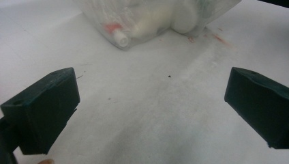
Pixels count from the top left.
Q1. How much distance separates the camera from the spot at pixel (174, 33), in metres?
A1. Around 0.222 metres.

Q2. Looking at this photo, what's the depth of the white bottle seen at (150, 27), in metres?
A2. Around 0.198 metres.

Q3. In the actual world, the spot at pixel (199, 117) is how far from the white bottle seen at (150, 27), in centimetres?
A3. Around 13.0 centimetres.

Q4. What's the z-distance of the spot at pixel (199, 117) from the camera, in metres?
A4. Around 0.135 metres.

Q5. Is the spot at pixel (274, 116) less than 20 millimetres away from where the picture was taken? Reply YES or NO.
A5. NO.

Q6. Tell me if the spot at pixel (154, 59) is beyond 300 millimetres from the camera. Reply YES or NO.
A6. NO.

